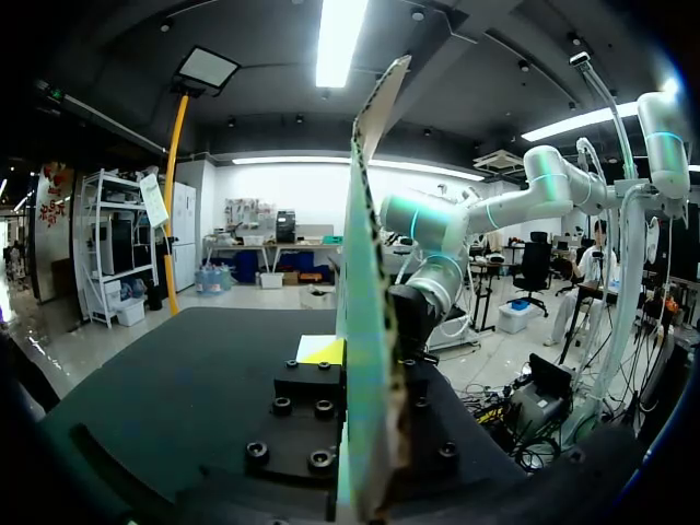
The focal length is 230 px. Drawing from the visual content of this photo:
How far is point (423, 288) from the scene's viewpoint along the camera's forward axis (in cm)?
36.8

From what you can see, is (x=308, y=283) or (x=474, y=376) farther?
(x=308, y=283)

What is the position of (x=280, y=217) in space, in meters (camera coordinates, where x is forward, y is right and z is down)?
(4.220, -1.357, -0.749)

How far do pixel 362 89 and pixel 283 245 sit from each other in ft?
10.21

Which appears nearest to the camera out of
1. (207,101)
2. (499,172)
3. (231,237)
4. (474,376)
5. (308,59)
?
(474,376)

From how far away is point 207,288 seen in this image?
323.2cm

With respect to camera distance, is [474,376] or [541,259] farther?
[541,259]

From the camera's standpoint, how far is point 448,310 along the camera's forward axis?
37.2cm

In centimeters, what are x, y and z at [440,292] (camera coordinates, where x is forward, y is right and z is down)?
(36.6, 14.8, 6.1)

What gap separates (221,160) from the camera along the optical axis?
4.31 m

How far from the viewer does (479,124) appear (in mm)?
3668

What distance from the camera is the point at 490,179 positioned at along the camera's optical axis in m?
5.47

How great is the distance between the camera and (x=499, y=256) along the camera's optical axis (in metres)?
1.93

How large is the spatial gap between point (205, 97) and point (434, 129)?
473.1cm

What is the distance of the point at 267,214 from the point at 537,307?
17.039 feet

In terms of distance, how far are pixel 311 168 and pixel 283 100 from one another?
5.401 ft

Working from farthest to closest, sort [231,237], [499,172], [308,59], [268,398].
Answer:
[499,172]
[231,237]
[308,59]
[268,398]

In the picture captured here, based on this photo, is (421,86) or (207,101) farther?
(207,101)

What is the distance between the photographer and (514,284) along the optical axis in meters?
2.63

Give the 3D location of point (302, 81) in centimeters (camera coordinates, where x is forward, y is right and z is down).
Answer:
(281.5, -77.7, -275.5)

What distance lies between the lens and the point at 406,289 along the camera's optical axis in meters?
0.32

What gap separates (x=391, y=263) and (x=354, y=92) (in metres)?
3.15

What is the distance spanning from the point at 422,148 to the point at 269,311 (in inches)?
197.98
